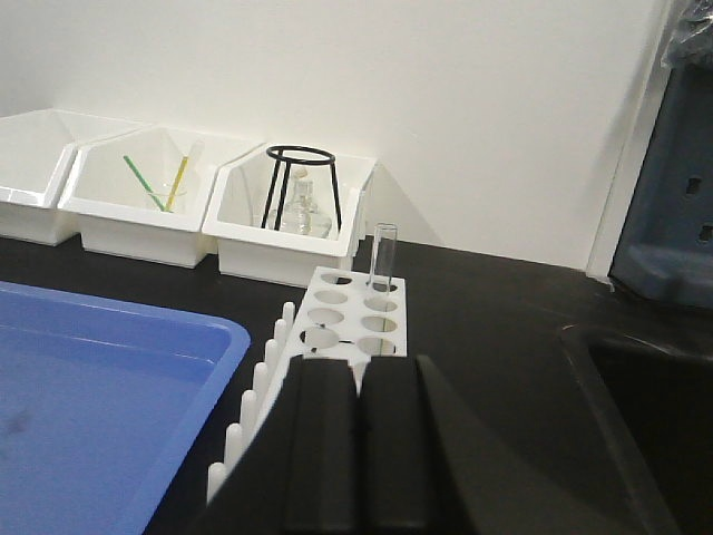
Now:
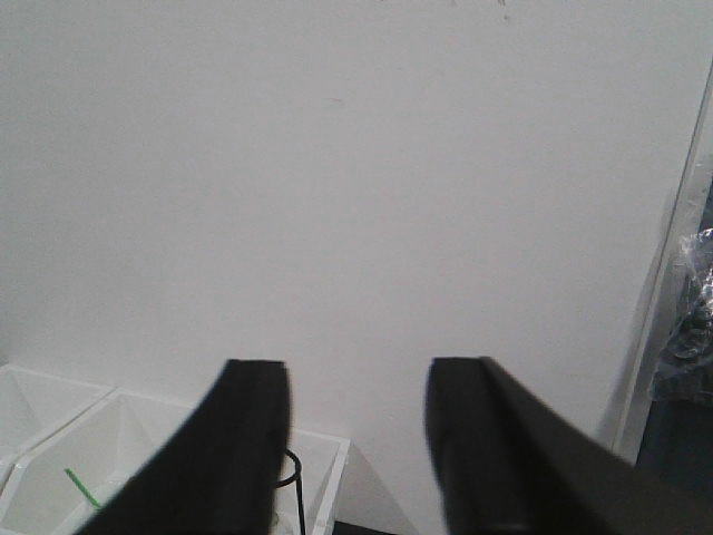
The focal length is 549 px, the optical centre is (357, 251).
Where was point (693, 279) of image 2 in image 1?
out of view
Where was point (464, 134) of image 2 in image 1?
out of view
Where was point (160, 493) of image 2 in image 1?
on the gripper
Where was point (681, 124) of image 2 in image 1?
out of view
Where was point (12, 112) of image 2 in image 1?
out of view
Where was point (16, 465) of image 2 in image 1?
[79, 150]
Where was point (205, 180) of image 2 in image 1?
out of view
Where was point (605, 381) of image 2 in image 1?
[621, 80]
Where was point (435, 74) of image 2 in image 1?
out of view
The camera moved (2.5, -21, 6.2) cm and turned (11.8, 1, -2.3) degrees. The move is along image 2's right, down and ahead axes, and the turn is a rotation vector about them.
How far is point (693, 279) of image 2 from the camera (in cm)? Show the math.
Same point in image 1: out of view, so can't triangulate
Estimated depth ≈ 57.7 cm
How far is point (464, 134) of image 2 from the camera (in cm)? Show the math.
Same point in image 1: out of view, so can't triangulate
Estimated depth ≈ 64.6 cm
